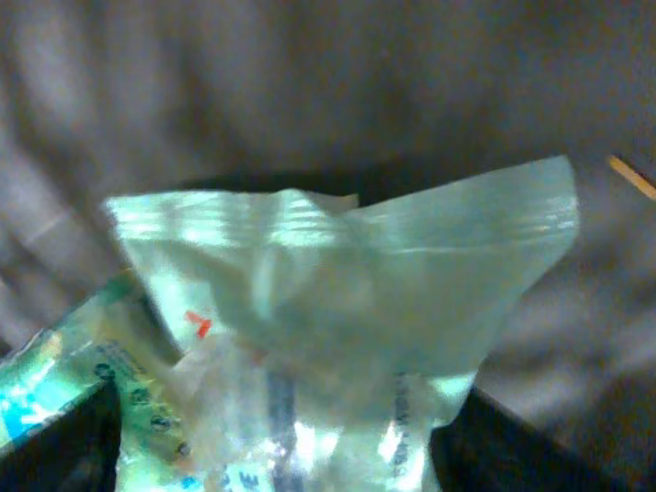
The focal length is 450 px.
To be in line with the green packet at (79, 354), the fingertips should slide 4 cm left.
